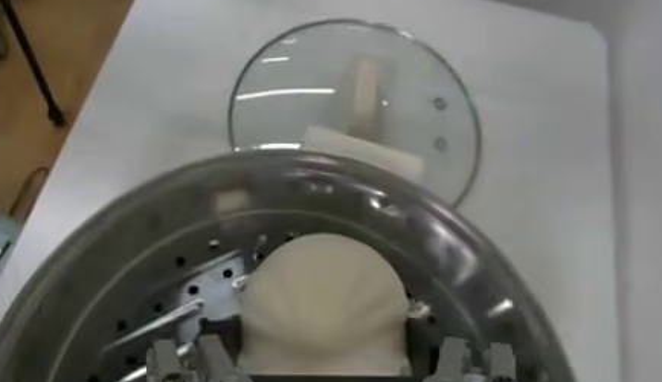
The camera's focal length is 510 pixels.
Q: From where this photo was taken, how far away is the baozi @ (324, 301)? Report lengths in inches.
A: 9.0 in.
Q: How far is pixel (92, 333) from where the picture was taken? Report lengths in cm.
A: 29.8 cm.
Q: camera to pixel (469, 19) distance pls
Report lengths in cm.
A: 66.0 cm.
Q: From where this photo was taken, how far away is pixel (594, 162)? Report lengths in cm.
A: 58.8 cm.
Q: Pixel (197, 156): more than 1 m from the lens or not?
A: Nope.
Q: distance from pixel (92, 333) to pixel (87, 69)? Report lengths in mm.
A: 1352 mm.
